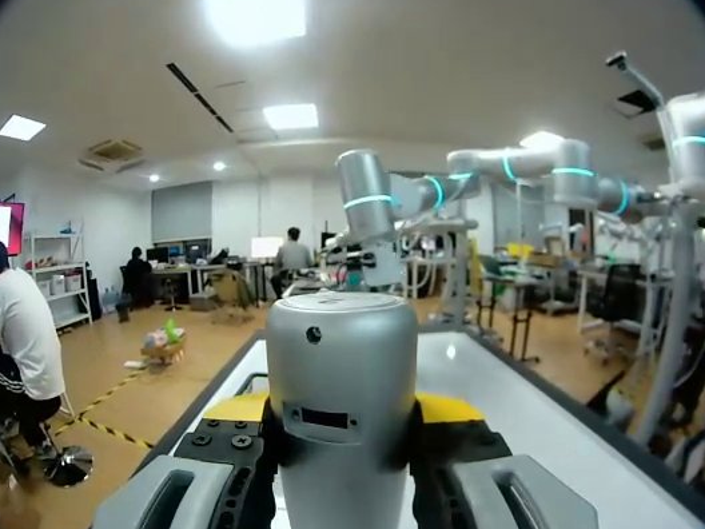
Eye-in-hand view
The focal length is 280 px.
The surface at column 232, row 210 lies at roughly sixteen feet from the camera.
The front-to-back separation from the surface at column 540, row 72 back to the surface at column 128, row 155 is four feet.
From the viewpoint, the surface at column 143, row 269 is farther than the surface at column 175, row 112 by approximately six feet.
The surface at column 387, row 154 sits fifteen feet from the camera.
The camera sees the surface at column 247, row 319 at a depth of thirteen feet.
